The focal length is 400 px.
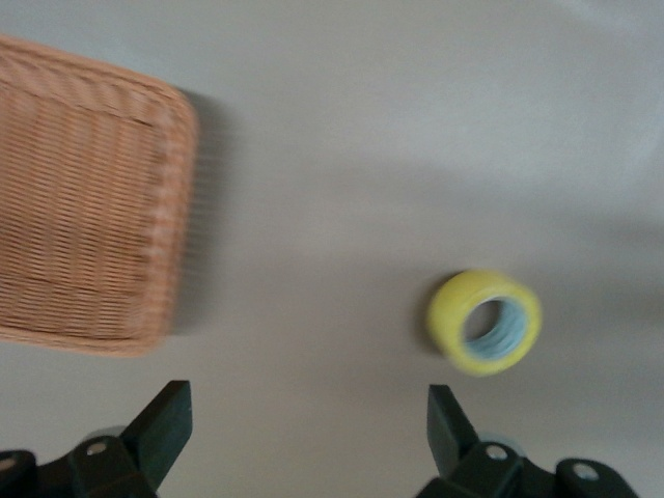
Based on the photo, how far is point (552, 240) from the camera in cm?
47.9

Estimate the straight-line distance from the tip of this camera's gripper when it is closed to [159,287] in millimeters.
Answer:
241

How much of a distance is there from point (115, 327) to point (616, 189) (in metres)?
0.570

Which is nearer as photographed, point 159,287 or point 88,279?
point 159,287

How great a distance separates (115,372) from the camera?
43.8cm

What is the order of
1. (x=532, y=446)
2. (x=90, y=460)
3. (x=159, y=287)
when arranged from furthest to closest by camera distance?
(x=532, y=446) → (x=159, y=287) → (x=90, y=460)

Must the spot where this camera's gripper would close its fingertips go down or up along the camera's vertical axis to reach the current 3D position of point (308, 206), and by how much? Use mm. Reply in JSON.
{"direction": "up", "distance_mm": 111}

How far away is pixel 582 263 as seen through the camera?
1.623ft

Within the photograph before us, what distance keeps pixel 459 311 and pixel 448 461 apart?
0.323 meters

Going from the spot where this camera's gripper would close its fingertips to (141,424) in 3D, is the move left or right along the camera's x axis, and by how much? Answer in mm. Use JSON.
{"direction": "left", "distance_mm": 47}

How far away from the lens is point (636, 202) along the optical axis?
483 mm

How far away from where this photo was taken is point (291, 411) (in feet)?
1.597

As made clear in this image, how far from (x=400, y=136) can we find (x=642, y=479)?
2.152ft

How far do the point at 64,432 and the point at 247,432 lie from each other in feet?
0.662

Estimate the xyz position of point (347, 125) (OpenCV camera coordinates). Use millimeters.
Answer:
(12, -129, 404)

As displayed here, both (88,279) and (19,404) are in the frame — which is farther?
(19,404)

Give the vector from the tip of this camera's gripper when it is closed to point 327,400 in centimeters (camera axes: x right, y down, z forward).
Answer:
(0.1, 11.8, 32.7)

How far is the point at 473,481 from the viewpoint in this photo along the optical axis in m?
0.092

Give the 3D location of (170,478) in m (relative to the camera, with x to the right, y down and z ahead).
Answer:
(-0.201, 0.275, 0.487)

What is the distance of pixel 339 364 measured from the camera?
18.90 inches

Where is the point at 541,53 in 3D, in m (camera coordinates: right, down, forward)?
(0.214, -0.208, 0.414)

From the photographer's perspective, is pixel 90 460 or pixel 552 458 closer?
pixel 90 460

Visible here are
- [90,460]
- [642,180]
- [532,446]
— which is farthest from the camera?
[532,446]

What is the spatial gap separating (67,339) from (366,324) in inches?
11.78

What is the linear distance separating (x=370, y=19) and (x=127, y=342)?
379mm

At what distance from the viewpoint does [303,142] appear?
15.82 inches

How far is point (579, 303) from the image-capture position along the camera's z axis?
0.511 m
